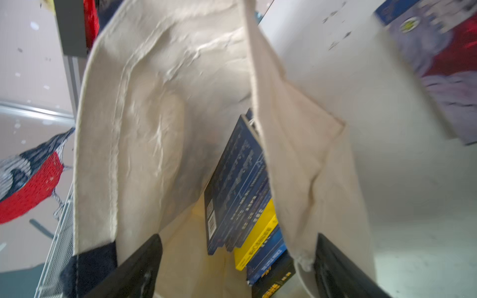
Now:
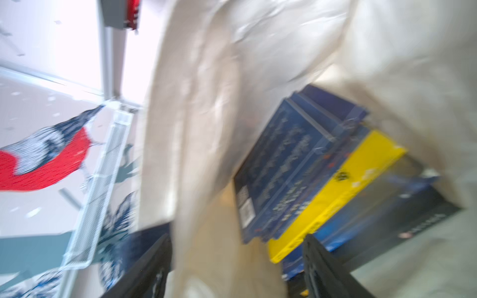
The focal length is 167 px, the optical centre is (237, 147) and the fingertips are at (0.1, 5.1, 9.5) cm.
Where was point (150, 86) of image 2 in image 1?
[77, 131]
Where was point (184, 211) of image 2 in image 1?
[128, 232]
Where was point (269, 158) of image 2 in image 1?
[229, 172]
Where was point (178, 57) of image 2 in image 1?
[104, 105]
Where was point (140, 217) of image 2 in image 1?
[78, 242]
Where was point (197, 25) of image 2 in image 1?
[120, 77]
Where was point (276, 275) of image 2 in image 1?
[242, 281]
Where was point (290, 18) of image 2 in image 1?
[212, 59]
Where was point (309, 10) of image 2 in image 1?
[226, 53]
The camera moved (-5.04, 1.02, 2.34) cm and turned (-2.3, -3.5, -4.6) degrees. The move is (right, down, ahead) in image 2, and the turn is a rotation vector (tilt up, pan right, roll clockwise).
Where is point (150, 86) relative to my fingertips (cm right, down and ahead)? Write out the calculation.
In image 1: (77, 131)
Lens distortion: small
Without the rotation = (77, 131) rotated by (2.3, 3.5, 4.6) degrees = (97, 113)
Shift in x = 97 − 150 = -53 px
Pixels from centre = 97 − 237 = -140 px
Depth = (focal length × move right − pixels from centre × move ahead) ÷ shift = (167 × (-5.04) − (-140) × 2.34) ÷ (-53) = (-841.68 − (-327.6)) ÷ (-53) = -514.08 ÷ (-53) = 9.7 cm
Right of the camera ≈ -5.0 cm
Down from the camera ≈ -3.3 cm
From the fingertips = (right, down, depth) − fingertips = (-5.0, -3.3, 9.7) − (0.1, 5.1, 9.5) = (-5.1, -8.4, 0.2) cm
Between the fingers? no
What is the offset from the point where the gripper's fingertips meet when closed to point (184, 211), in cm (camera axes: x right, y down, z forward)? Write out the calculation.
In image 1: (128, 232)
Lens distortion: small
Without the rotation = (128, 232) rotated by (2.3, 3.5, 4.6) degrees = (138, 213)
Shift in x = 138 − 184 = -46 px
Pixels from centre = 138 − 237 = -99 px
Depth = (focal length × move right − pixels from centre × move ahead) ÷ shift = (167 × (-5.04) − (-99) × 2.34) ÷ (-46) = (-841.68 − (-231.66)) ÷ (-46) = -610.02 ÷ (-46) = 13.3 cm
Right of the camera ≈ -4.2 cm
Down from the camera ≈ 4.8 cm
From the fingertips = (right, down, depth) − fingertips = (-4.2, 4.8, 13.3) − (0.1, 5.1, 9.5) = (-4.3, -0.3, 3.8) cm
Between the fingers? no
